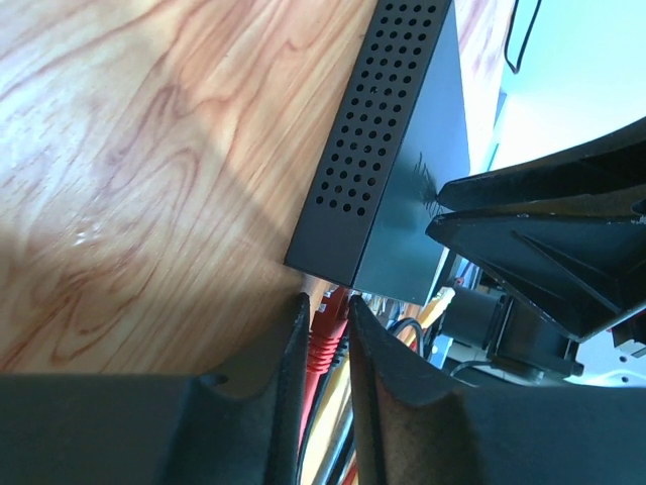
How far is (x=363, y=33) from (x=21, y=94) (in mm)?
109

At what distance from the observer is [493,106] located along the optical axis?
460 mm

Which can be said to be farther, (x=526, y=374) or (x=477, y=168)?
(x=477, y=168)

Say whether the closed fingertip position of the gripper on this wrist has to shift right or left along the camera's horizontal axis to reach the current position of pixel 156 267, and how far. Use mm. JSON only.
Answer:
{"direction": "left", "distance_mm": 35}

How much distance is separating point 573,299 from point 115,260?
0.177 m

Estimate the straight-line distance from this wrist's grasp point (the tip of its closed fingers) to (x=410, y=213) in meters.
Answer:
0.048

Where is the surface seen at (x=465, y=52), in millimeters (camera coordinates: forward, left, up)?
(266, -93, 132)

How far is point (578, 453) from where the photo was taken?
30mm

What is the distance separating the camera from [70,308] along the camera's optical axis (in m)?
0.068

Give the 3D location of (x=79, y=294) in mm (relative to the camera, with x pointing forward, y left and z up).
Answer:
(69, 44, -9)

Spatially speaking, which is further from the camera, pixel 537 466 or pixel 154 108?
pixel 154 108

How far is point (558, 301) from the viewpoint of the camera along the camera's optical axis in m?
0.172

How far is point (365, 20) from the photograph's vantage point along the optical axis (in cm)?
13.1

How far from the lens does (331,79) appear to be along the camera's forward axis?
0.123 meters

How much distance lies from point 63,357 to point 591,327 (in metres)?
0.181

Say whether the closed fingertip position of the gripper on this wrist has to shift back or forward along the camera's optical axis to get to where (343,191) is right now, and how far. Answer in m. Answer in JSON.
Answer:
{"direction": "back", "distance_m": 0.022}

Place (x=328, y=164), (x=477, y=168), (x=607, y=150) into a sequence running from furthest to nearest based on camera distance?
(x=477, y=168) → (x=607, y=150) → (x=328, y=164)

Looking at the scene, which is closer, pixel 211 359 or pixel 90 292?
pixel 90 292

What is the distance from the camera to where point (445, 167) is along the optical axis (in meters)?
0.194

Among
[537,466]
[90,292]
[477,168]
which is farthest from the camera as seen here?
[477,168]

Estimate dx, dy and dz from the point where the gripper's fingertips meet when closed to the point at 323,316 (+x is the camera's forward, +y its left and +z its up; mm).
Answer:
(-6, 1, -5)

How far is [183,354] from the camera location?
99mm

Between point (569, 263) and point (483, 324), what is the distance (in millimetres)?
290

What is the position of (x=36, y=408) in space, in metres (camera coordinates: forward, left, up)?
(0.032, 0.024, -0.013)

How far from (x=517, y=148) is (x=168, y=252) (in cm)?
66.9

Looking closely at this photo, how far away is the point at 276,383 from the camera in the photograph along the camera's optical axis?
65 millimetres
